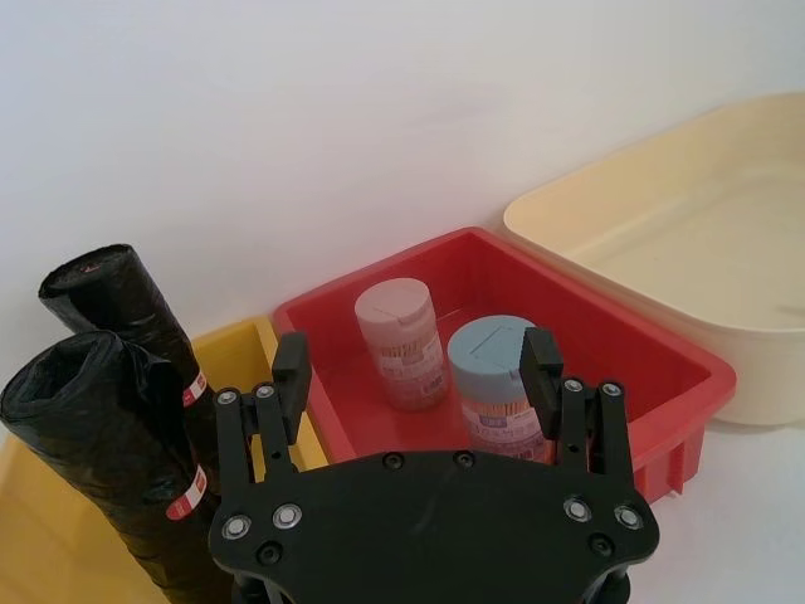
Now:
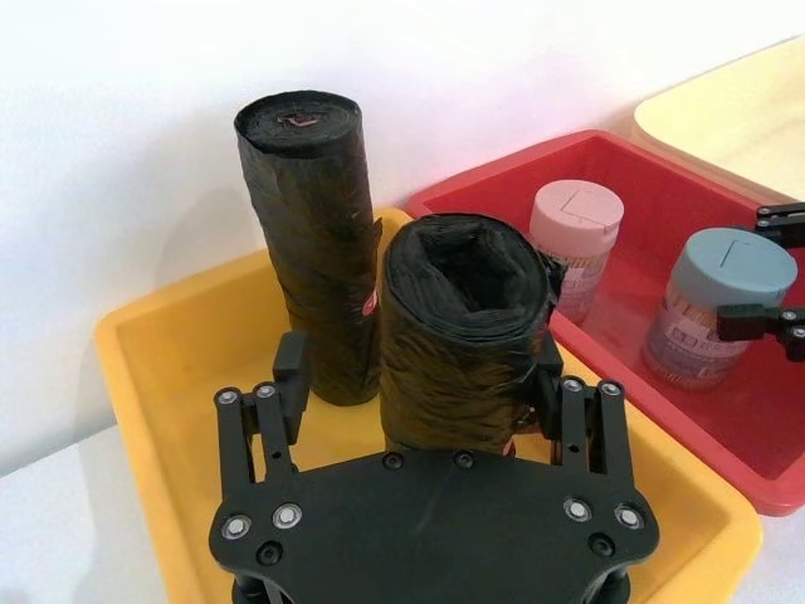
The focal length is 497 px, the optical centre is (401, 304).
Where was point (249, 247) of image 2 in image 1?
hidden
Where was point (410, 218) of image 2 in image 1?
[274, 330]
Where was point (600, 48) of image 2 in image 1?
[452, 161]
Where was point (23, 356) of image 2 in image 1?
out of view
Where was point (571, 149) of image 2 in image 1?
[441, 248]
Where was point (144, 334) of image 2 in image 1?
hidden
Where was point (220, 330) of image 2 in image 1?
hidden
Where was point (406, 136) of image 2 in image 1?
[254, 260]
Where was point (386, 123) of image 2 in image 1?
[231, 254]
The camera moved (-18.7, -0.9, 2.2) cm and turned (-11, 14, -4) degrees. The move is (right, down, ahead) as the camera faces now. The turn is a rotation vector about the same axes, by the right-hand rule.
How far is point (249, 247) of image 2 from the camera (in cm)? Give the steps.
Match in image 1: hidden, so can't triangulate
Depth ≈ 26.0 cm
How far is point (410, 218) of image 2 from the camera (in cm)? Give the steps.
Match in image 1: (274, 330)
Lens distortion: small
Without the rotation = (274, 330) rotated by (11, -14, 4) degrees = (132, 217)
Disparity in x = 132 - 410 = -278 px
Pixels from centre = 132 - 401 = -269 px
Depth = (focal length * move right - pixels from centre * move ahead) / disparity = (497 * (-18.7) - (-269) * 2.2) / (-278) = (-9293.9 - (-591.8)) / (-278) = -8702.1 / (-278) = 31.3 cm
